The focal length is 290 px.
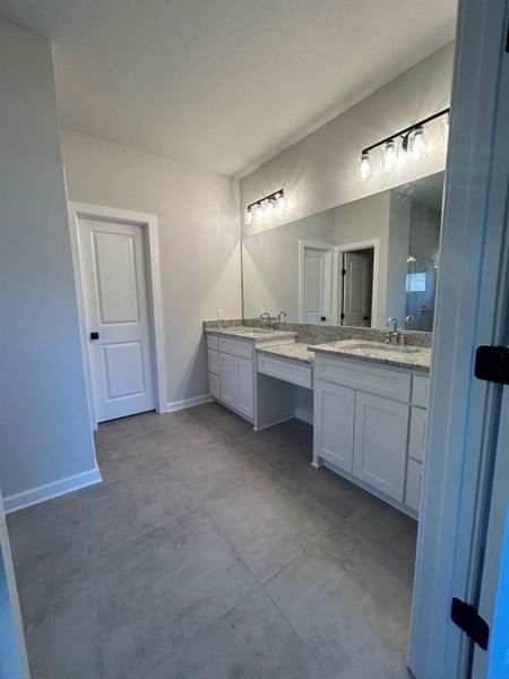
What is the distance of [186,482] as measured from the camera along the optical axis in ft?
6.47

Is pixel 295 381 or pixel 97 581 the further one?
pixel 295 381

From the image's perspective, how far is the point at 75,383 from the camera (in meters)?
1.87

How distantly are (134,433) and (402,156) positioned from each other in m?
3.06

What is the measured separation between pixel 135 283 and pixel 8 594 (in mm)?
2713

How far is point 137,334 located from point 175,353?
0.45 metres

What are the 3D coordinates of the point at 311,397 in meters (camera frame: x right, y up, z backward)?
(0.56, -0.57, -2.81)

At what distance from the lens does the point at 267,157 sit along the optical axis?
293 centimetres

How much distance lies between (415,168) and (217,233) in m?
2.08

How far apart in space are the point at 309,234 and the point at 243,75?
1.23m

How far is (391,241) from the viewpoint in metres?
2.07

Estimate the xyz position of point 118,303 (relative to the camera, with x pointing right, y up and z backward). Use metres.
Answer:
(-1.37, 0.36, -2.88)

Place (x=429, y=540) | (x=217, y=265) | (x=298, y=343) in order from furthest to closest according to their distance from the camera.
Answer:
(x=217, y=265)
(x=298, y=343)
(x=429, y=540)

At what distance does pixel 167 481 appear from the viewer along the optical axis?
1.99 meters

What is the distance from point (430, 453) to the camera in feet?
2.74

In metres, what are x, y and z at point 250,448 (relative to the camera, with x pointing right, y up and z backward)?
(-0.03, -0.91, -2.39)

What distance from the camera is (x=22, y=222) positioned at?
1.64 m

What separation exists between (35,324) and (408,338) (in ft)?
7.91

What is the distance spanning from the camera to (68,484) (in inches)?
74.9

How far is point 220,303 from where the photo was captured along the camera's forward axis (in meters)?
3.45

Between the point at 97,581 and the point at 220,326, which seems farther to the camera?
the point at 220,326

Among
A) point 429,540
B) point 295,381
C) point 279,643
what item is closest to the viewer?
point 429,540

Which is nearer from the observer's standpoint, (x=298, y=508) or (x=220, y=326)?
(x=298, y=508)
